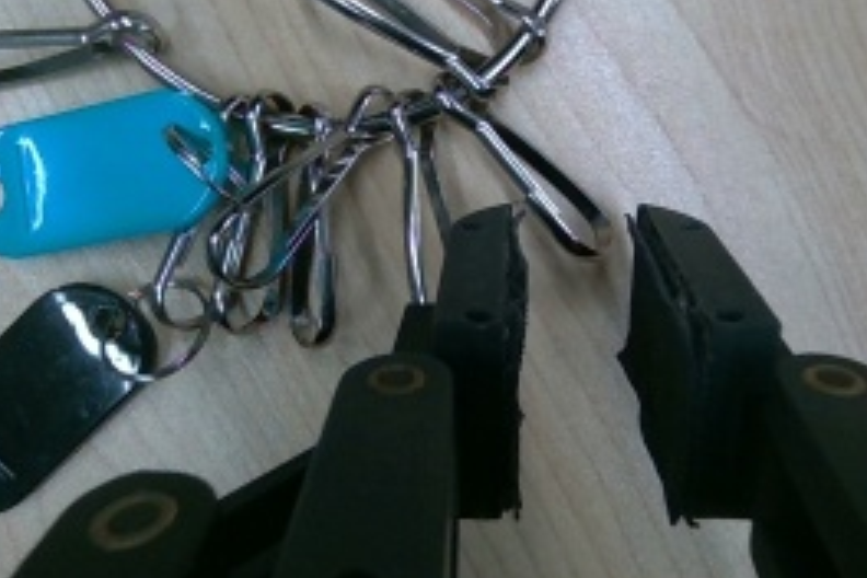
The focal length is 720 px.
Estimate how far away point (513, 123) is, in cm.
11.8
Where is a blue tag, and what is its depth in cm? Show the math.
Position in the image: (77, 178)
Edges: (78, 109), (109, 240)
Size in the image = sqrt((109 - 78)**2 + (240 - 109)**2) = 135 px
Physical size ~ 2.1 cm
Depth = focal length * physical size / size in the image = 720 * 2.1 / 135 = 11.2 cm
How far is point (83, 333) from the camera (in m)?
0.115
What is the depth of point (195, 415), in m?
0.120
